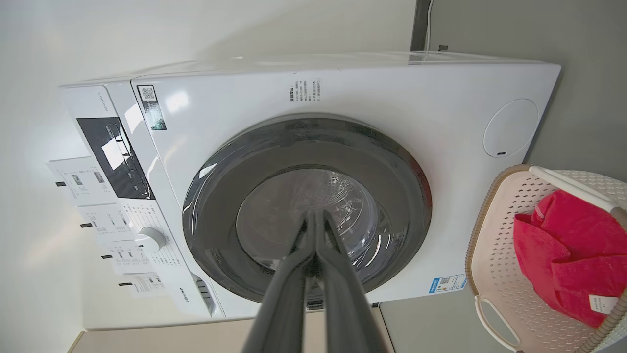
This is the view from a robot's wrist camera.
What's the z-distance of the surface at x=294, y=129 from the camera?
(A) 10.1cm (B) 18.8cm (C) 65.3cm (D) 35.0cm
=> D
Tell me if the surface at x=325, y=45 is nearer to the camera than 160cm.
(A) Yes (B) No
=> A
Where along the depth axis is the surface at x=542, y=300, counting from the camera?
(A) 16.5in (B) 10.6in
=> A
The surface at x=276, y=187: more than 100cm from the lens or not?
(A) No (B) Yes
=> A
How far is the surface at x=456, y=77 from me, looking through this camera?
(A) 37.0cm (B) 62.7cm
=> A
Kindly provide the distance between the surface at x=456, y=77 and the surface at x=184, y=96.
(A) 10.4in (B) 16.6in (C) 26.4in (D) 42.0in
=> B
